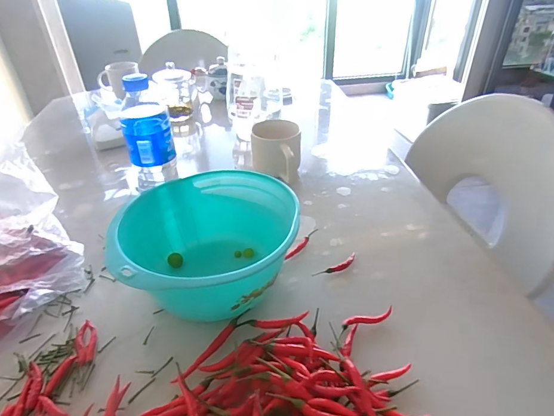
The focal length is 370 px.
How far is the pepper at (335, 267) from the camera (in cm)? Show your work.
Endpoints: (312, 276), (355, 253)
Real span ~ 6.4 cm
Span in the image = sqrt((355 - 312)**2 + (276 - 253)**2) = 49 px
Distance from the camera = focal length * real span / span in the image = 370 * 6.4 / 49 = 48.3 cm
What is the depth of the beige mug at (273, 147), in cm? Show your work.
Endpoints: (288, 120), (288, 184)
Real span ~ 11.4 cm
Span in the image = 184 - 120 = 64 px
Distance from the camera = focal length * real span / span in the image = 370 * 11.4 / 64 = 65.9 cm
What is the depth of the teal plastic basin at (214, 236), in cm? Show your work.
Endpoints: (105, 238), (295, 238)
Real span ~ 23.9 cm
Span in the image = 295 - 105 = 190 px
Distance from the camera = focal length * real span / span in the image = 370 * 23.9 / 190 = 46.5 cm
